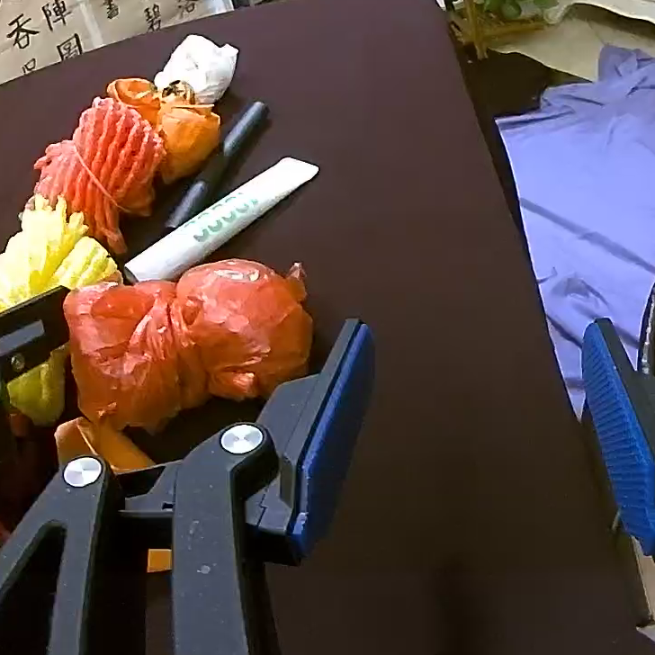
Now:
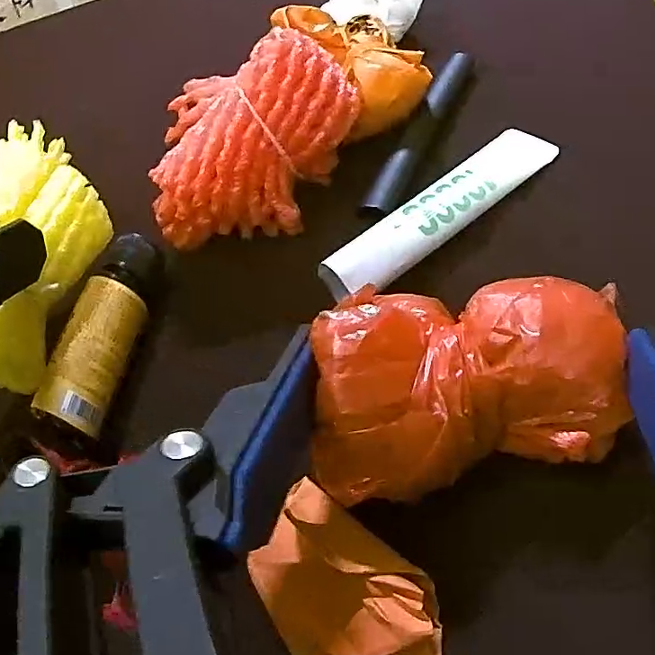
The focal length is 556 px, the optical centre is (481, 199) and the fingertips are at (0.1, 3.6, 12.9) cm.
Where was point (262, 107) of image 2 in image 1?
[88, 159]
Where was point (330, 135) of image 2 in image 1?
[139, 176]
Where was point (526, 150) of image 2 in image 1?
[292, 172]
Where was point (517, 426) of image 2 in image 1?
[214, 372]
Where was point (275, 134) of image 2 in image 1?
[98, 178]
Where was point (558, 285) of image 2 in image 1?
[238, 265]
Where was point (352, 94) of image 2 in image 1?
[156, 143]
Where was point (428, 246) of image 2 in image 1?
[201, 250]
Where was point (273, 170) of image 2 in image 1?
[100, 206]
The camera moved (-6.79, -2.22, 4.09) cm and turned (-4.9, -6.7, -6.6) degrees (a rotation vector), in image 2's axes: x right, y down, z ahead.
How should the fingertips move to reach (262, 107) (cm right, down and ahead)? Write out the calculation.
Match in image 1: (88, 159)
Lens distortion: too large to triangulate
Depth by eye ≈ 15.8 cm
Right of the camera ≈ -6.7 cm
Down from the camera ≈ -2.8 cm
From the fingertips = (right, down, depth) - fingertips = (-6.7, -2.8, 15.8) - (0.1, 3.6, 12.9) = (-6.8, -6.4, 2.9) cm
Is that point where the fingertips would close? no
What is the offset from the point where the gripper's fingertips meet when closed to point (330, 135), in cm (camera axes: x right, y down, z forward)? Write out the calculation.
Match in image 1: (139, 176)
Lens distortion: too large to triangulate
Depth by eye ≈ 17.3 cm
Right of the camera = (x - centre x) * depth / focal length = (330 - 481) * 17.3 / 556 = -4.7 cm
Down from the camera = (y - centre y) * depth / focal length = (135 - 199) * 17.3 / 556 = -2.0 cm
From the fingertips = (right, down, depth) - fingertips = (-4.7, -2.0, 17.3) - (0.1, 3.6, 12.9) = (-4.8, -5.6, 4.4) cm
Is that point where the fingertips would close? no
